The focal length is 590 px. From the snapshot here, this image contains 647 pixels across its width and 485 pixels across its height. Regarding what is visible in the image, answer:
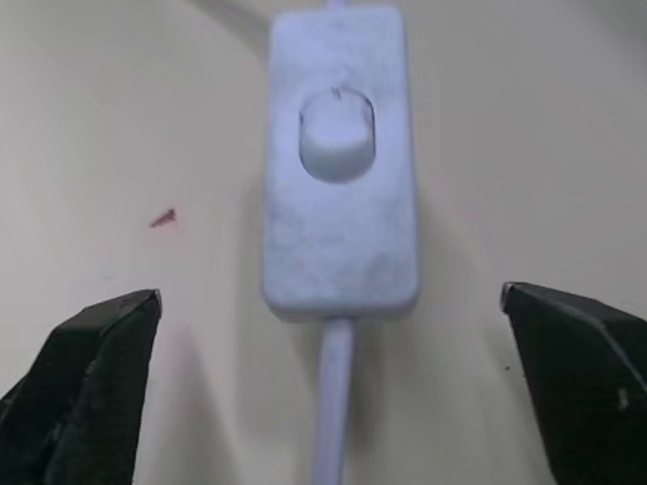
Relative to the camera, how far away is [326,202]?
0.094 metres

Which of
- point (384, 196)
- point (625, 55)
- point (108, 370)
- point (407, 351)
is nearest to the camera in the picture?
point (108, 370)

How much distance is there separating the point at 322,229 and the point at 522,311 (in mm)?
37

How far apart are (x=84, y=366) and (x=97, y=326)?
1.0 cm

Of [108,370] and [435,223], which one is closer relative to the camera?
[108,370]

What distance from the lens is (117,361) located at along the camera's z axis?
79 mm

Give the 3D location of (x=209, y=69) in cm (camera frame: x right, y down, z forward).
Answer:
(-3.1, -4.7, 15.9)

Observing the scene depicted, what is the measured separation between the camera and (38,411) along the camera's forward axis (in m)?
0.062

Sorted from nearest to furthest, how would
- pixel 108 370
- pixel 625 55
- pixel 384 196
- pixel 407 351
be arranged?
pixel 108 370 → pixel 384 196 → pixel 407 351 → pixel 625 55

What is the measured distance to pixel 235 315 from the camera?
124mm

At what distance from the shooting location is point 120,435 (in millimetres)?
78

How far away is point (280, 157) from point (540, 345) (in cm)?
5.1

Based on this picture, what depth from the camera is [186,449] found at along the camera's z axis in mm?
110

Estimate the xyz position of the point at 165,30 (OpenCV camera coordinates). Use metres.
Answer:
(-0.045, -0.060, 0.165)

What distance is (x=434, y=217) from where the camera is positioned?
0.130 m

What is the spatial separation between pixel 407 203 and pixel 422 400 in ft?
0.138

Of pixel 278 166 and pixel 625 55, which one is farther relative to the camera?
pixel 625 55

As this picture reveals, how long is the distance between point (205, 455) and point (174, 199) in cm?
5.9

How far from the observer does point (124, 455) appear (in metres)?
0.080

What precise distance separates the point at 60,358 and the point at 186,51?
0.374ft

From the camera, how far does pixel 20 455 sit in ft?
0.190

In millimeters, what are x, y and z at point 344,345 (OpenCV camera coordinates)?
(3, 16, 90)
